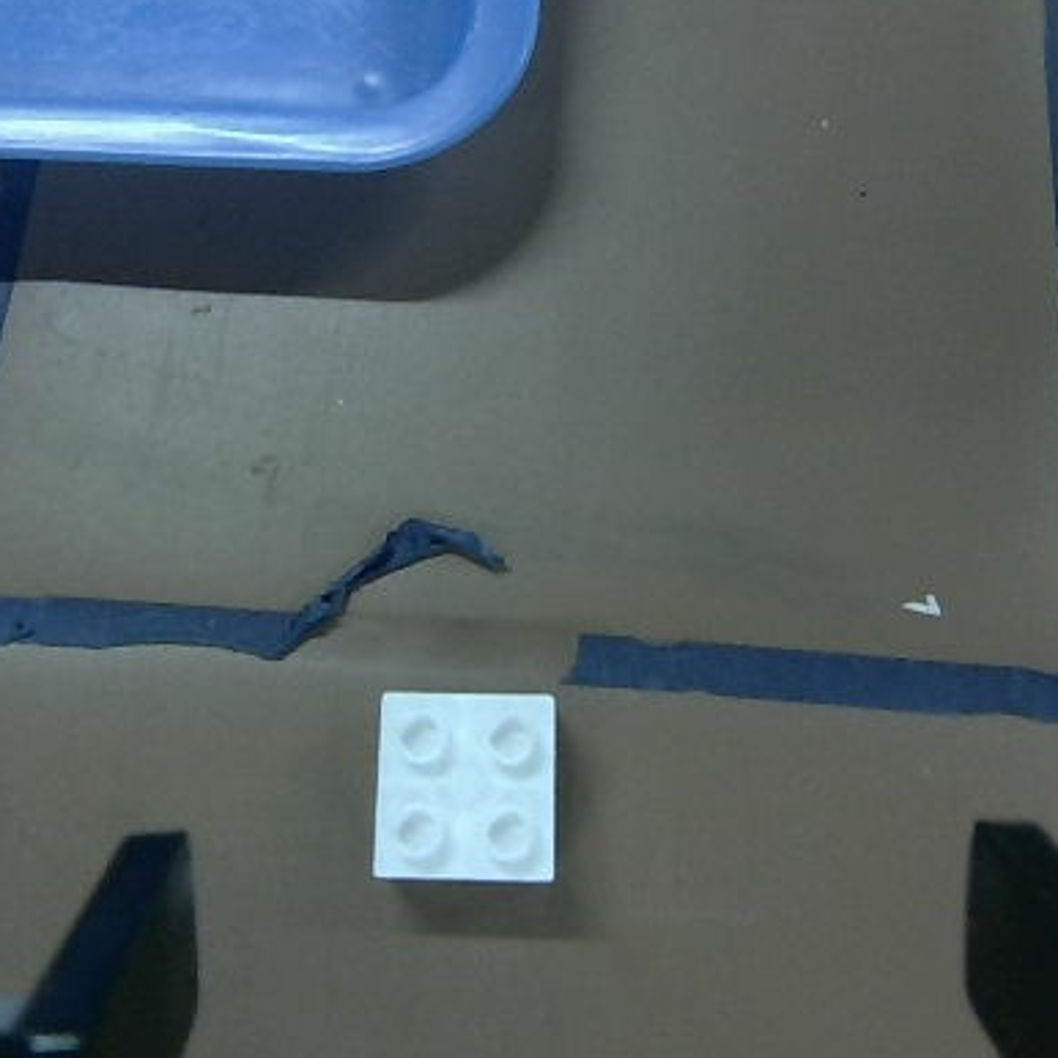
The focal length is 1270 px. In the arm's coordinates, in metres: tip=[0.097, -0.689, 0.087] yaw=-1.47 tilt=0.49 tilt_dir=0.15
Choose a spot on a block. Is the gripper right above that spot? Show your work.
Block: pixel (464, 757)
Going straight down, the gripper lands at: (559, 874)
Offset right in the image: about -0.016 m
Offset up in the image: about 0.020 m
Image right, in the arm's axes = (cos(yaw), sin(yaw)) = (cos(-1.47), sin(-1.47)) = (0.101, -0.995)
Image up, in the arm's axes = (-sin(yaw), cos(yaw)) = (0.995, 0.101)
Move = offset right * image right + offset up * image up = -0.016 * (0.101, -0.995) + 0.020 * (0.995, 0.101) = (0.018, 0.018) m
Goal = tip + move = (0.097, -0.689) + (0.018, 0.018) = (0.115, -0.671) m
Distance to move = sqrt(0.018^2 + 0.018^2) = 0.025 m
Lined up (within 0.02 m)? 0.025 >= 0.02, so no
